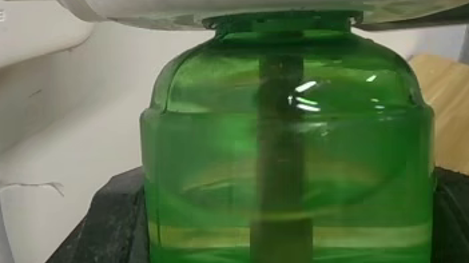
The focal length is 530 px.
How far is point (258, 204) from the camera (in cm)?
6.4
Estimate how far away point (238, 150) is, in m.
0.064
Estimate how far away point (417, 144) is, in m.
0.068
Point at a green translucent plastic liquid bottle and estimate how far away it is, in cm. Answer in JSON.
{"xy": [286, 130], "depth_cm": 6.2}
